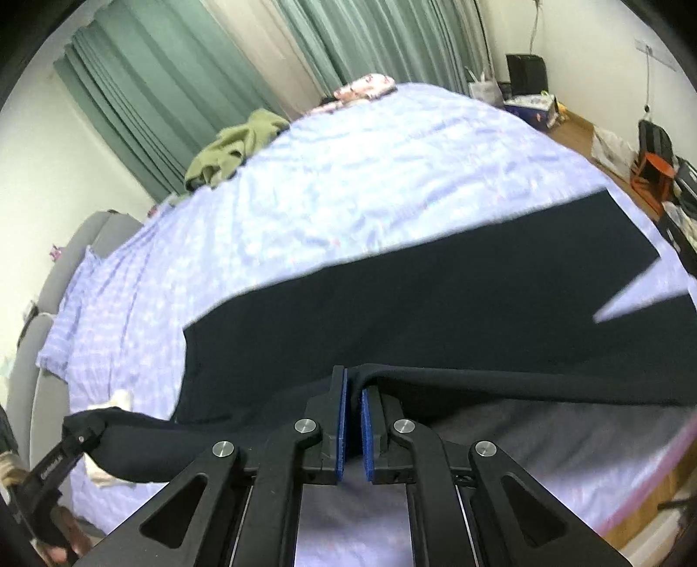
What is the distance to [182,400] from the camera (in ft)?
1.293

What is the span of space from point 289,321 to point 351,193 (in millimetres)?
303

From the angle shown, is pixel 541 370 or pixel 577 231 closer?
pixel 541 370

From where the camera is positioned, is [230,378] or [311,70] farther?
[311,70]

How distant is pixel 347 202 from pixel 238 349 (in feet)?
1.127

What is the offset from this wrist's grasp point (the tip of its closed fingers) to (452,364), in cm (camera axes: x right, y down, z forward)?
(10.7, 3.3, 14.3)

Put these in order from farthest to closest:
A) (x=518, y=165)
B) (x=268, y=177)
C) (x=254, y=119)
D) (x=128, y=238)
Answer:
(x=128, y=238) → (x=254, y=119) → (x=268, y=177) → (x=518, y=165)

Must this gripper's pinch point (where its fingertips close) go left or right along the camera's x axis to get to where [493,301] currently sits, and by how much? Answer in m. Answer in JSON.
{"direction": "right", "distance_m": 0.174}

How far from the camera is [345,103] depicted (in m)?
0.996

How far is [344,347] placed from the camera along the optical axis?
1.085 ft

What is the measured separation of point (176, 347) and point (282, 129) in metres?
1.057

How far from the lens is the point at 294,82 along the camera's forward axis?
146.0 cm

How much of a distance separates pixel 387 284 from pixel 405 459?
1.009ft

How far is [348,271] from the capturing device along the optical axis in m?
0.398

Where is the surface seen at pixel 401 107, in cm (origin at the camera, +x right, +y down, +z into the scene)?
(18.1, -70.9, 79.0)

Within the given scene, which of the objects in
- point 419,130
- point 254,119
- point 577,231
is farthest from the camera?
point 254,119

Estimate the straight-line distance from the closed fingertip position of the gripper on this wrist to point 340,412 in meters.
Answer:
0.046

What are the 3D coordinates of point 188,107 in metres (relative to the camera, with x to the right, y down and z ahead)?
(-1.266, -1.491, 1.377)

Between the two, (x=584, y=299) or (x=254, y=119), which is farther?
(x=254, y=119)

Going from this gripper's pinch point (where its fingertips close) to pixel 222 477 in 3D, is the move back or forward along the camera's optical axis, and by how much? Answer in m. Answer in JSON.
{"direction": "back", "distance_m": 0.077}

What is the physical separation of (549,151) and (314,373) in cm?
69.2

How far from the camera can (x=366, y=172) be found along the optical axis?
559 mm

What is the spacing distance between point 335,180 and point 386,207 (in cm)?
18.5

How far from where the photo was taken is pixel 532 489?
4.3cm

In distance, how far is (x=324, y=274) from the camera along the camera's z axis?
1.343ft

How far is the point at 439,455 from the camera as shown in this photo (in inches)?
2.44

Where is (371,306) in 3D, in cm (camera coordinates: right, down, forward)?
(2.5, 0.8, 35.3)
